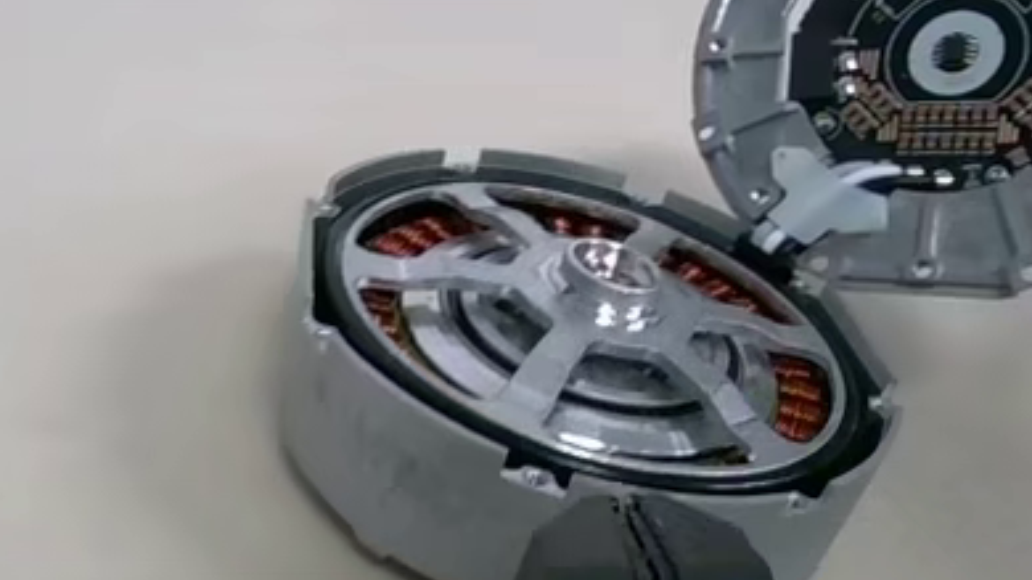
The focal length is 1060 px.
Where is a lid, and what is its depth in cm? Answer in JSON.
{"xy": [980, 48], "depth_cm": 17.3}
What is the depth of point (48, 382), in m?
0.163
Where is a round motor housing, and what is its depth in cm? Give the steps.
Location: (527, 335)
Endpoints: (287, 338), (883, 447)
Apparent size = √((883 - 287)² + (447 - 338)²) = 606 px
True size ≈ 8.7 cm
Depth = focal length × true size / apparent size = 1060 × 8.7 / 606 = 15.2 cm
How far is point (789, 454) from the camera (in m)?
0.148
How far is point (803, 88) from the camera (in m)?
0.185
